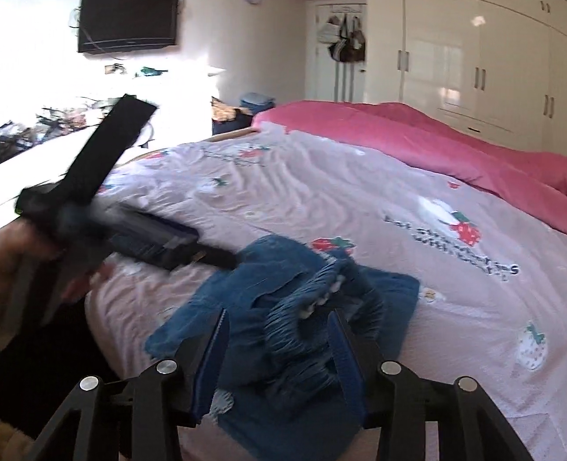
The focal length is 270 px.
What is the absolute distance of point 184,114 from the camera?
1.631 meters

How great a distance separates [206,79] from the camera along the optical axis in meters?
1.652

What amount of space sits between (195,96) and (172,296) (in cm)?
176.6

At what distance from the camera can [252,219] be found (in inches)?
17.17

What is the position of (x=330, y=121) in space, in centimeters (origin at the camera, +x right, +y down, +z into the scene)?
(17.1, -39.9, 92.3)

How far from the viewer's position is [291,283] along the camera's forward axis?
23.7 cm

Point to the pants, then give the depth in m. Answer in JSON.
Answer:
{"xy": [369, 293], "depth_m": 0.224}

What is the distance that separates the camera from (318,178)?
592 mm

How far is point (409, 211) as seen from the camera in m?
0.473

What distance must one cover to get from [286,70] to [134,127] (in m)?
3.381

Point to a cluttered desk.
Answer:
(39,131)

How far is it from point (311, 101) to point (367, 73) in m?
1.810

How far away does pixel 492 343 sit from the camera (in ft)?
0.659

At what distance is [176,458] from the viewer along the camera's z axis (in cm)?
4.0

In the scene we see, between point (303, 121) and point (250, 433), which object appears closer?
point (250, 433)

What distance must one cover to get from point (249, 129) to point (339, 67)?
8.806ft

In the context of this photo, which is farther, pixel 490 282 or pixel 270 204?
pixel 270 204

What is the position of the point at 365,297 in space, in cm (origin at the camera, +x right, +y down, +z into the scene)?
(7.1, 5.8, 22.2)

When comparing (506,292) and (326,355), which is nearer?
(326,355)

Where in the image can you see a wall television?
(127, 19)

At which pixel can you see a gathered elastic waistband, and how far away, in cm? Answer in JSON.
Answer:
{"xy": [303, 311], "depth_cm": 20.3}
